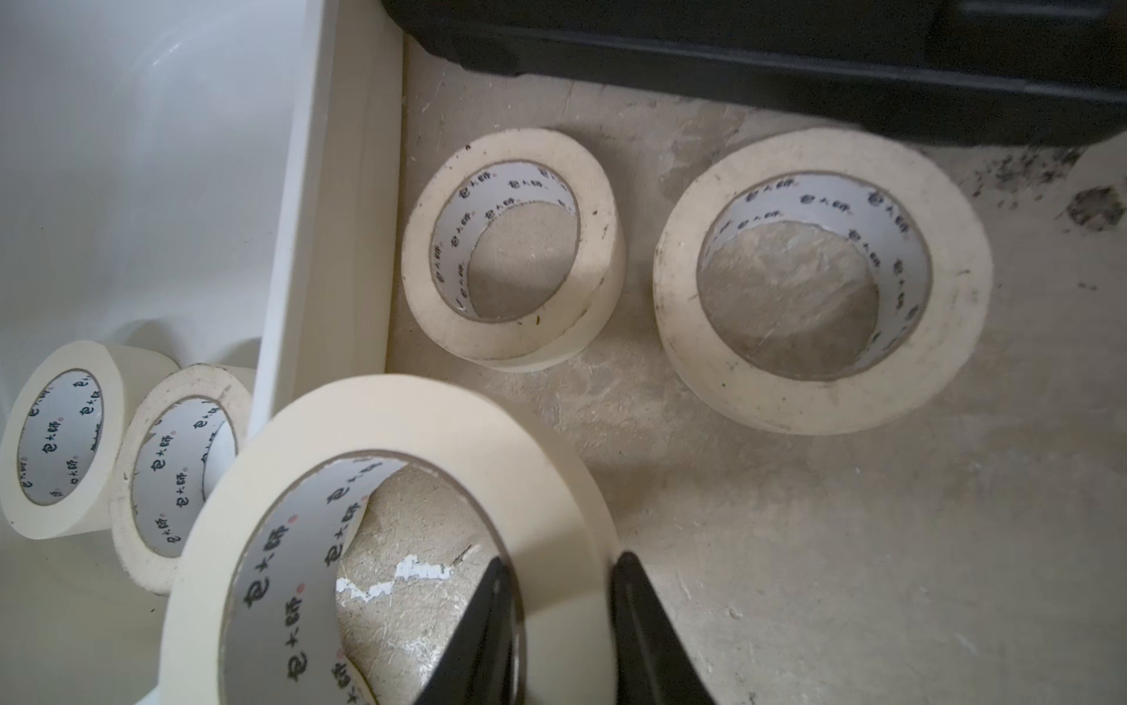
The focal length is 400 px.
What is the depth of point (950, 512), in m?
0.16
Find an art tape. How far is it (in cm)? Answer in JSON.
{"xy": [252, 633], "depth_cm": 10.5}
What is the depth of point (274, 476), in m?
0.10
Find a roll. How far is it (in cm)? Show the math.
Position in the image: (518, 167)
Endpoints: (402, 280), (620, 225)
Apparent span = √((620 - 402)² + (280 - 225)²) = 225 px
True span ≈ 11.4 cm
Distance from the camera = focal length · true span / apparent span = 400 · 11.4 / 225 = 20.3 cm
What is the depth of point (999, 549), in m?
0.15
